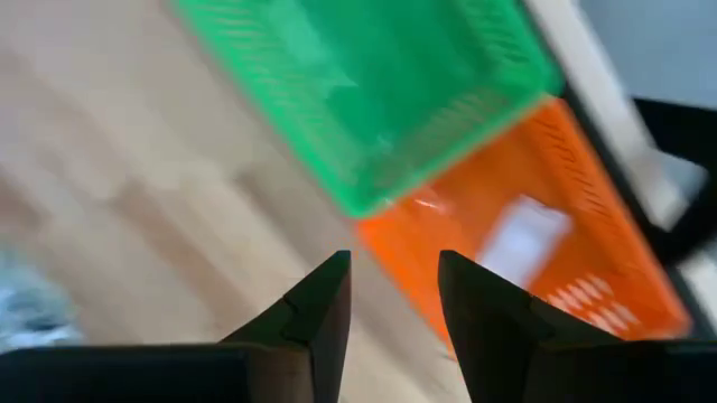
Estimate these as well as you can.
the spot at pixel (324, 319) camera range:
6.6 cm
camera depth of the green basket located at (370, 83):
21.4 cm
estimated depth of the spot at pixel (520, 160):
22.1 cm
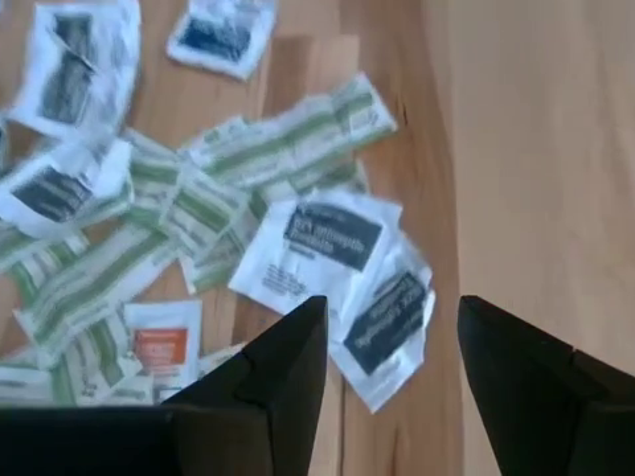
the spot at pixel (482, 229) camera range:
16.6 cm
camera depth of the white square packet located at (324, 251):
17.0 cm
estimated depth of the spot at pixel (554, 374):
6.2 cm
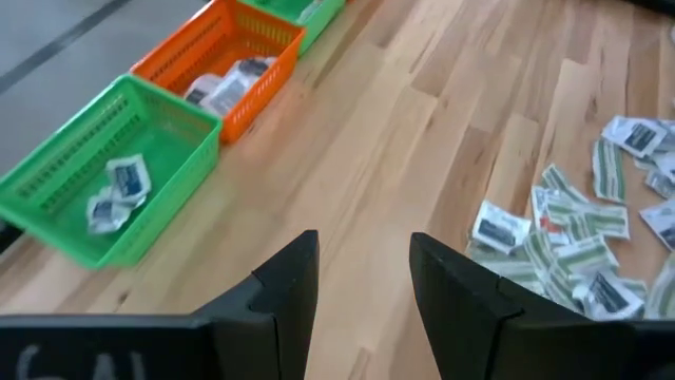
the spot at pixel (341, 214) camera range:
33.4 cm
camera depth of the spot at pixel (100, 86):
143.2 cm
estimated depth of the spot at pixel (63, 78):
143.3 cm
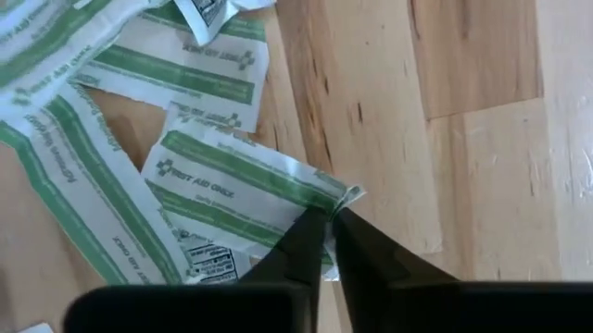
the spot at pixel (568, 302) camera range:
3.5 cm
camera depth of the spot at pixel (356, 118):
8.5 cm
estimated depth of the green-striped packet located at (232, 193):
8.7 cm
